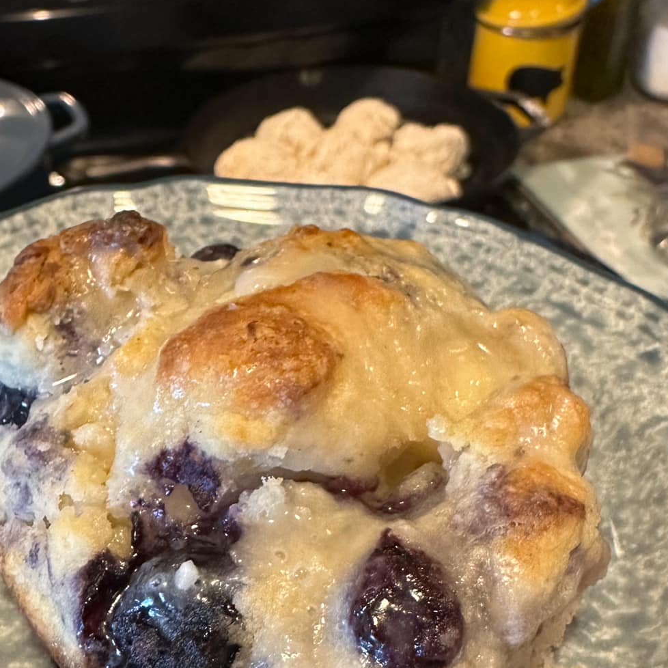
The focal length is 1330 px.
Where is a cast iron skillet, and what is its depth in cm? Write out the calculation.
Position in the image: (347, 90)
Opposite edges: (134, 165), (545, 121)
Size in pixels = sqrt((545 - 134)^2 + (165 - 121)^2) = 413 px
Physical size: about 30.4 cm
Distance = focal length * physical size / size in pixels = 1330 * 30.4 / 413 = 97.9 cm
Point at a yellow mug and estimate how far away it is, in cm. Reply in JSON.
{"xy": [529, 38], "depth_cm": 100.6}
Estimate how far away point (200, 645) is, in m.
0.557
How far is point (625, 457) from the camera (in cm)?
70.6
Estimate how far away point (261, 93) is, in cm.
98.9
